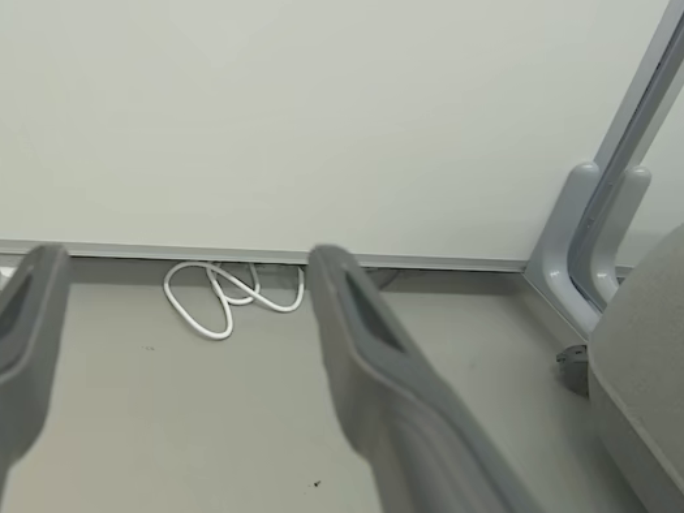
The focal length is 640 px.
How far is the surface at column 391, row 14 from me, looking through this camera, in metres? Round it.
About 0.70 m.
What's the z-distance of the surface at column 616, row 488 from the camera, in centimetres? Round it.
Maybe 78 cm.
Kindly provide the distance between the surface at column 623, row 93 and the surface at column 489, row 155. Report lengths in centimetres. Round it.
Estimated: 18 cm.
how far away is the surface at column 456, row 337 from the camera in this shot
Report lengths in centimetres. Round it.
I'd say 93 cm.
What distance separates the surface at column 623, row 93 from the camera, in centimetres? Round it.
The surface at column 623, row 93 sits about 85 cm away.
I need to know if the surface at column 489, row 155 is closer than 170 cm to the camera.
yes
